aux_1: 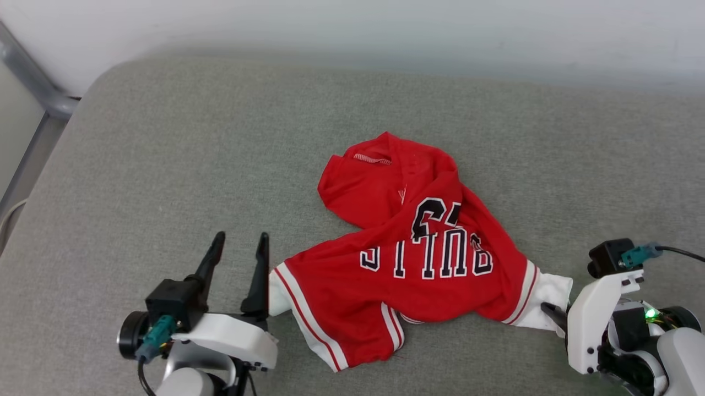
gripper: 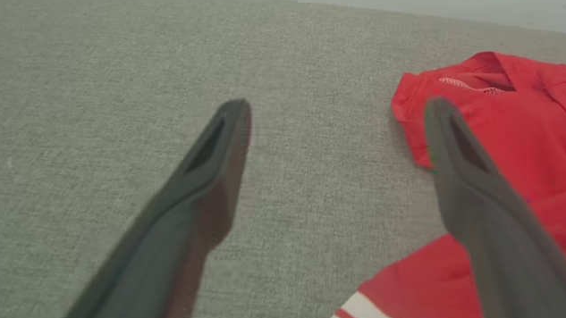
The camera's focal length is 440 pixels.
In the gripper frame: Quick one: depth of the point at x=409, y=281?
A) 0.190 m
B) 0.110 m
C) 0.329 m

A

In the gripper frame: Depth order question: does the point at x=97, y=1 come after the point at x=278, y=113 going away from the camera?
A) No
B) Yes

B

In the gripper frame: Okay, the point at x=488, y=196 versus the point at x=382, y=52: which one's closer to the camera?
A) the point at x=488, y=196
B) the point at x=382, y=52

A

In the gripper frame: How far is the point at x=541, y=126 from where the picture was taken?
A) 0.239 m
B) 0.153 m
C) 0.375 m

A

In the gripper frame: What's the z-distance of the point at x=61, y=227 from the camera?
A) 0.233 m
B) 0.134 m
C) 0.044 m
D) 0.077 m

A

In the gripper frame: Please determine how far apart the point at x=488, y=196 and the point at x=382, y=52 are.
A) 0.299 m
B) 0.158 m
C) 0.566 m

A

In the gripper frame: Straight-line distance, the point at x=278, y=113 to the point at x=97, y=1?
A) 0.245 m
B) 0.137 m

A

